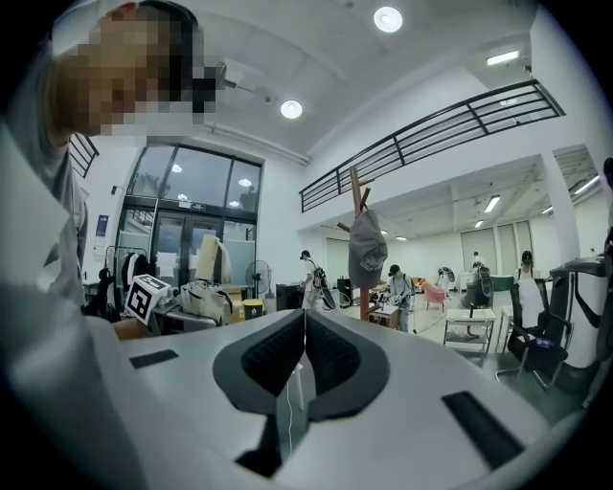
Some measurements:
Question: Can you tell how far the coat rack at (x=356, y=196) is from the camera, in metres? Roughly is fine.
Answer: 0.5

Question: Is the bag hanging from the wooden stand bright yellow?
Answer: No, the item hanging from the wooden stand is grey.

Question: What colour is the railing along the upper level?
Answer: The railing along the upper level is black.

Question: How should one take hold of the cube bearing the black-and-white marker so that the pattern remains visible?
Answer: Grip it by its edges.

